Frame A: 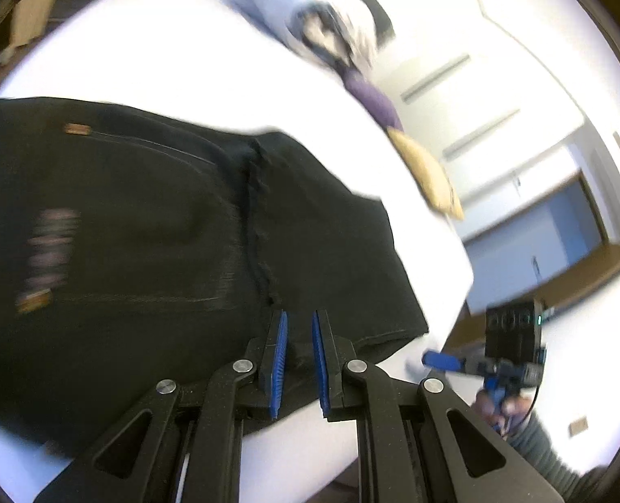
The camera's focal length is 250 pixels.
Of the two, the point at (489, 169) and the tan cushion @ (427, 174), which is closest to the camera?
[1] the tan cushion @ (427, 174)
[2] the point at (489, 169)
[1] the tan cushion @ (427, 174)

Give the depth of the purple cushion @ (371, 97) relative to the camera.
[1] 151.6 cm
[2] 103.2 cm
[2] 103.2 cm

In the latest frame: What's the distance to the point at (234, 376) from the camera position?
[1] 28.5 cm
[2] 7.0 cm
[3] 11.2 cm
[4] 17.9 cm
[2] 7.0 cm

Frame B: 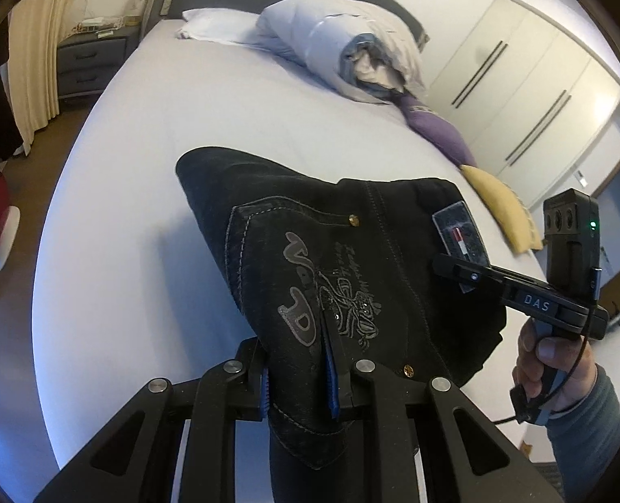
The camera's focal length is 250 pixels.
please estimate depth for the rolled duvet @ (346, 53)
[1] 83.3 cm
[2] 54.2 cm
[2] 54.2 cm

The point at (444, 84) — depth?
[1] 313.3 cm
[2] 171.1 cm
[2] 171.1 cm

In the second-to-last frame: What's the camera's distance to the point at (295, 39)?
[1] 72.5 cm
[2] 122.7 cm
[1] 72.5 cm

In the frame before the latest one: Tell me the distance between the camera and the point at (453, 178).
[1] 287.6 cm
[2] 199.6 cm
[2] 199.6 cm

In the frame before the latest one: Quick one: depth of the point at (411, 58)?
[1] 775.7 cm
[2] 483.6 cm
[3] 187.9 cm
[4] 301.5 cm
[3] 187.9 cm

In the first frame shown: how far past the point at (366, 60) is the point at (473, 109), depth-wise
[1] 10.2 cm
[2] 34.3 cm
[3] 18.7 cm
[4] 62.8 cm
[4] 62.8 cm

